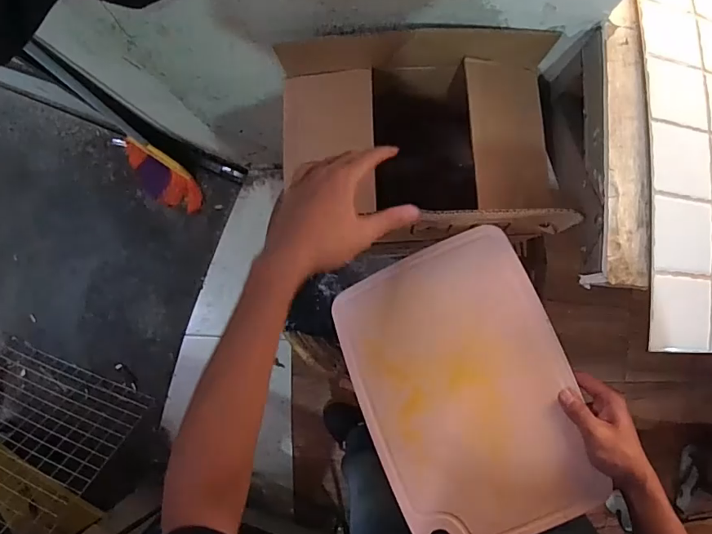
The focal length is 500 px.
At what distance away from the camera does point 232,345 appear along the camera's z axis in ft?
1.286

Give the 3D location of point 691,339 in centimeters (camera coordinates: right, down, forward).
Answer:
(35.1, 7.0, 44.0)

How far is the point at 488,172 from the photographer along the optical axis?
602 millimetres

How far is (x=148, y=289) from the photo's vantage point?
1418 mm

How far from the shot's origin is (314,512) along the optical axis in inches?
54.31

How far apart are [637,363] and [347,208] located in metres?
1.251

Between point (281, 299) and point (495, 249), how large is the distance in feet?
0.889

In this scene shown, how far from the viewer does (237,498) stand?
14.54 inches

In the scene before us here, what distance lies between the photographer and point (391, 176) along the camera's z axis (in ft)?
2.726

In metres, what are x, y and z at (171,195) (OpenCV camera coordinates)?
(-0.554, -0.218, 1.422)

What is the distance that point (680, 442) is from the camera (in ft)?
4.518

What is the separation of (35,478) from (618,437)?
125.2 cm

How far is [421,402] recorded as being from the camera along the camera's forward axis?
1.807 feet

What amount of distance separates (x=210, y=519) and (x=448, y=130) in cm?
67.2

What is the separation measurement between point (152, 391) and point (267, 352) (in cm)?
114.7

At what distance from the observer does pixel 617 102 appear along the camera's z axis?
0.466 metres

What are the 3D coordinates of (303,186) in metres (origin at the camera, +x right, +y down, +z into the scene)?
(-0.052, -0.077, 0.482)
